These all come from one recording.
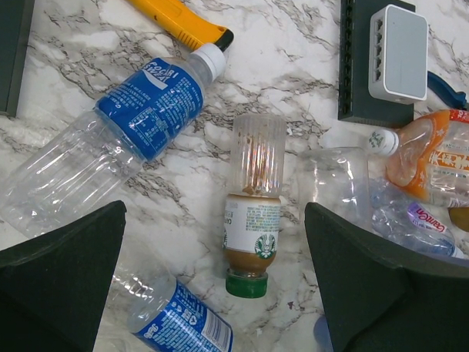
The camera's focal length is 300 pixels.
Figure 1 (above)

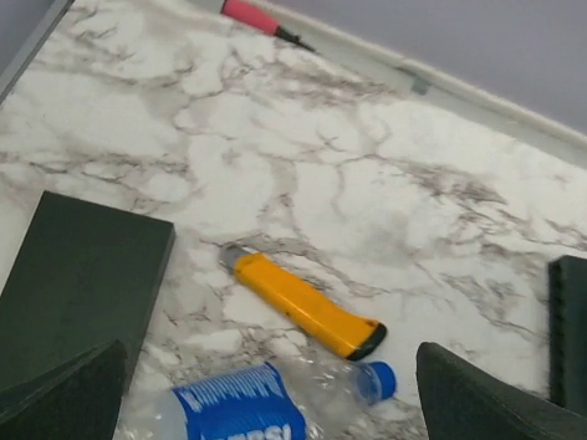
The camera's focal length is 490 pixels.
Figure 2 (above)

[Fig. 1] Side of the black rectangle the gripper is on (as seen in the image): left
